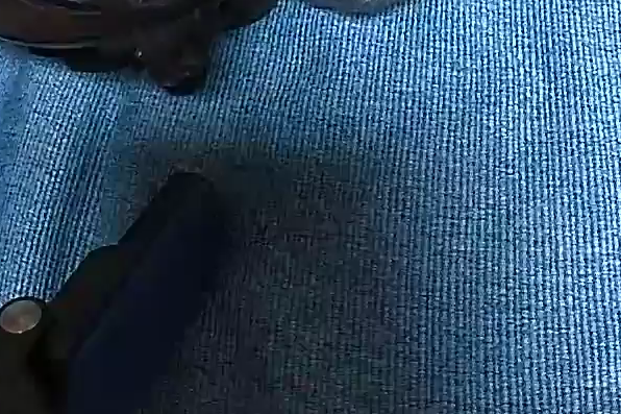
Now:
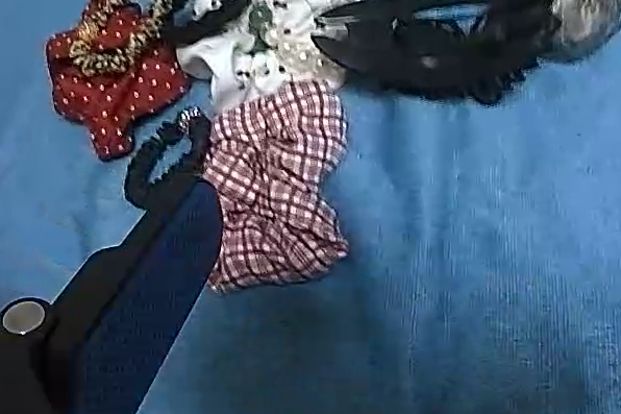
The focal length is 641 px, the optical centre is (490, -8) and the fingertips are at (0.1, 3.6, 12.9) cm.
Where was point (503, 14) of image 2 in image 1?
out of view
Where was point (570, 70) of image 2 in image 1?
[356, 32]
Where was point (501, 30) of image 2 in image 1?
out of view
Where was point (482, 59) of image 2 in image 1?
out of view
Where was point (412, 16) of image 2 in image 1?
out of view
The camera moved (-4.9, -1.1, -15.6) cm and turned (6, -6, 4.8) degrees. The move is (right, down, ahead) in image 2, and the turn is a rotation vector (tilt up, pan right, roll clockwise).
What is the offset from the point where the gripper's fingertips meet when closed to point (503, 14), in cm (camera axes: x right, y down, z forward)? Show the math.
Same point in image 1: out of view, so can't triangulate
Depth by eye: about 27.3 cm
Right of the camera = (x - centre x) * depth / focal length = (503 - 490) * 27.3 / 641 = 0.6 cm
Down from the camera = (y - centre y) * depth / focal length = (14 - (-8)) * 27.3 / 641 = 0.9 cm
Offset = (right, down, depth) - fingertips = (0.6, 0.9, 27.3) - (0.1, 3.6, 12.9) = (0.5, -2.7, 14.4) cm
Between the fingers? no
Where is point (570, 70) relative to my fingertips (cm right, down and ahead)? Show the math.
Same point in image 1: (356, 32)
Lens distortion: small
Without the rotation = (356, 32) rotated by (-6, 6, -4.8) degrees = (430, 107)
Disparity in x = 430 - 570 = -140 px
Pixels from centre = 430 - 490 = -60 px
Depth = (focal length * move right - pixels from centre * move ahead) / disparity = (641 * (-4.9) - (-60) * (-15.6)) / (-140) = (-3140.9 - 936) / (-140) = -4076.9 / (-140) = 29.1 cm
Right of the camera = (x - centre x) * depth / focal length = (570 - 490) * 29.1 / 641 = 3.6 cm
Down from the camera = (y - centre y) * depth / focal length = (70 - (-8)) * 29.1 / 641 = 3.5 cm
Offset = (right, down, depth) - fingertips = (3.6, 3.5, 29.1) - (0.1, 3.6, 12.9) = (3.5, -0.1, 16.2) cm
Between the fingers? no
